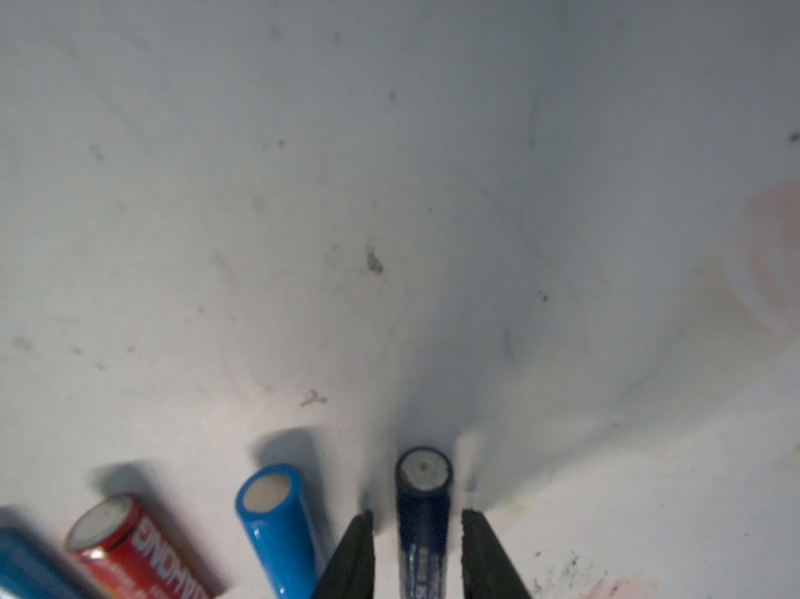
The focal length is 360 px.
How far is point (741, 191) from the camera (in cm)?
6.5
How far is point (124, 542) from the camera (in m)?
0.078
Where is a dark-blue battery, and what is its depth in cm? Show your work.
Location: (423, 475)
Endpoints: (399, 532), (447, 532)
Span in the image = 447 − 399 = 48 px
Real span ≈ 1.1 cm
Distance = focal length × real span / span in the image = 360 × 1.1 / 48 = 8.3 cm
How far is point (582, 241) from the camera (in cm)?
6.7
